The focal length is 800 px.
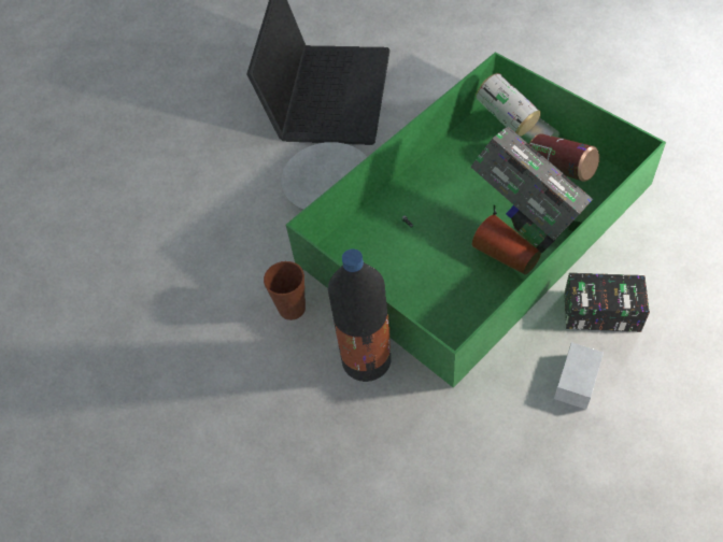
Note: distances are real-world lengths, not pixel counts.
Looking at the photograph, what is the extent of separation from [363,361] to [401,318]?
9.7 cm

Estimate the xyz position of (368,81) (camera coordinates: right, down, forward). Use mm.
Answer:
(16, -429, 1803)

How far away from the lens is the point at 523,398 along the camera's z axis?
135.1 centimetres

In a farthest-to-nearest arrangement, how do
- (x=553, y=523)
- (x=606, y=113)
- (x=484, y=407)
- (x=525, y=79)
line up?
(x=525, y=79) > (x=606, y=113) > (x=484, y=407) > (x=553, y=523)

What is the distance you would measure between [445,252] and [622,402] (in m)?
0.420

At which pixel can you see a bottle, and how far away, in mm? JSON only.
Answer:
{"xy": [529, 229], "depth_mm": 1426}

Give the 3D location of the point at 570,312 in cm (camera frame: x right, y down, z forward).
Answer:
(35.8, 7.1, 137.4)

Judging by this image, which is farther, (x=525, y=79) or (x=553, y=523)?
(x=525, y=79)

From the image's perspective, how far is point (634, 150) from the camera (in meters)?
1.558

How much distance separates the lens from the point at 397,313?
133.5 centimetres

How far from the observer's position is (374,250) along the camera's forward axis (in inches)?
60.82

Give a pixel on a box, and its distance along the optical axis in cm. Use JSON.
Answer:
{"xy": [579, 375], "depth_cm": 131.9}

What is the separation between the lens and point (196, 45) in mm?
1937

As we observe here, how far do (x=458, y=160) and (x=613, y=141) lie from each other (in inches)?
12.03

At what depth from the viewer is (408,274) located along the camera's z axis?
1.506 metres

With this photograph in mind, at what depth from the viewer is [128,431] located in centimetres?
136.6

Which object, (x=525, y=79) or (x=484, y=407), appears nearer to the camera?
(x=484, y=407)

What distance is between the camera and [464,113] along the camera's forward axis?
1710 mm

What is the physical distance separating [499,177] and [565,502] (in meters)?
0.554
